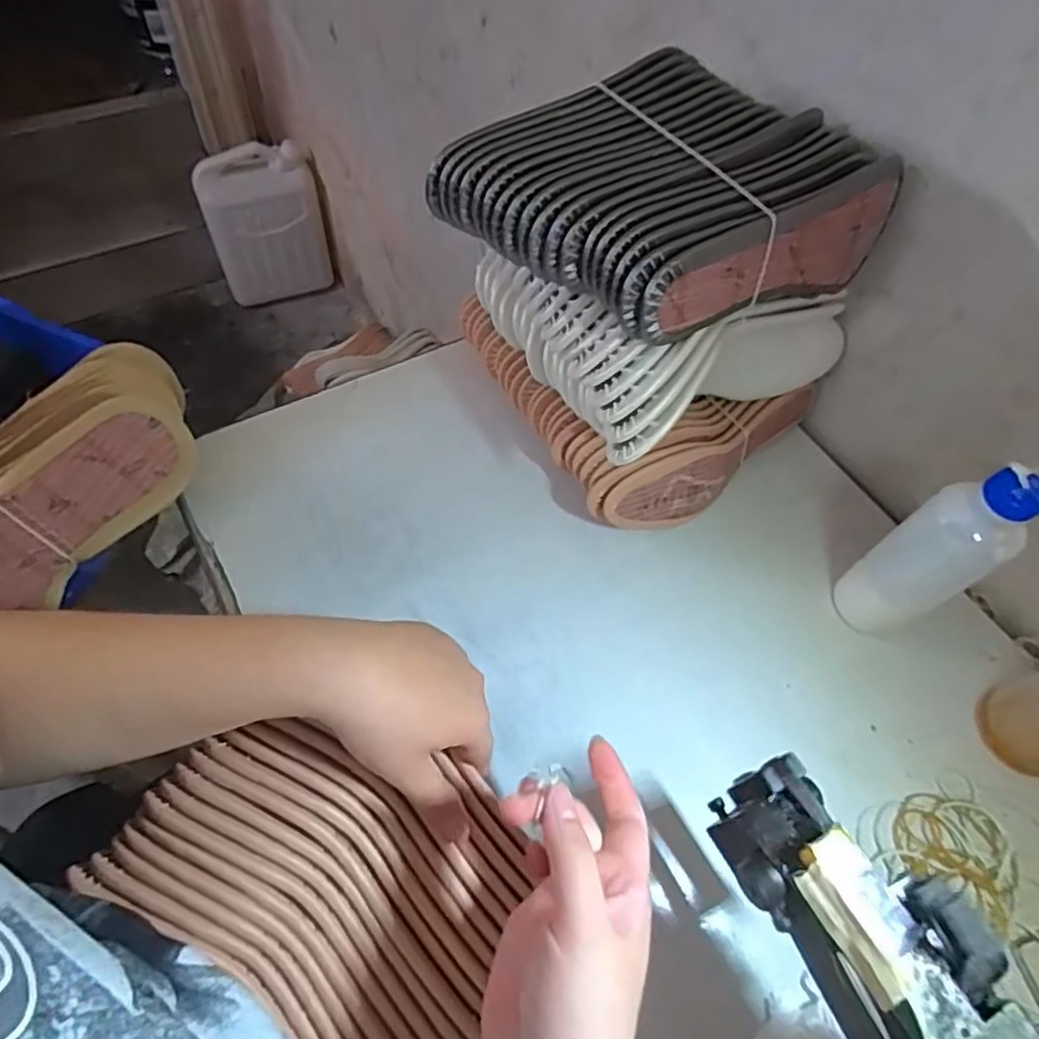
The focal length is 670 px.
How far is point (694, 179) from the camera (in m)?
0.393
